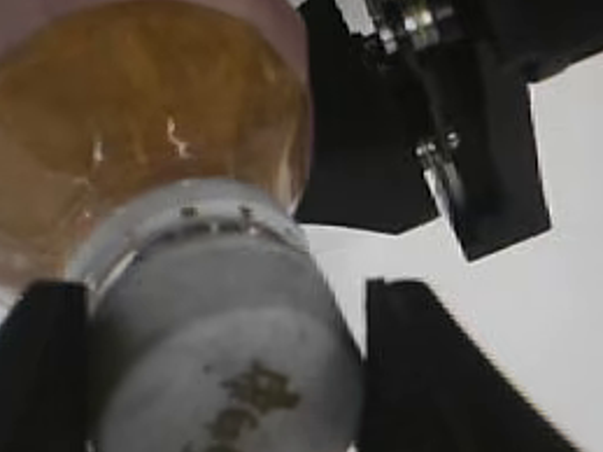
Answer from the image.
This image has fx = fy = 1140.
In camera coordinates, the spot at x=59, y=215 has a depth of 140 millimetres.
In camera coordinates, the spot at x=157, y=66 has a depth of 142 millimetres.
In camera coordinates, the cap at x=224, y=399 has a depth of 115 millimetres.
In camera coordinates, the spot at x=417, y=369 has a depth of 100 millimetres.
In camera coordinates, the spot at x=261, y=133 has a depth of 151 millimetres.
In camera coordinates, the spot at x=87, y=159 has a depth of 139 millimetres.
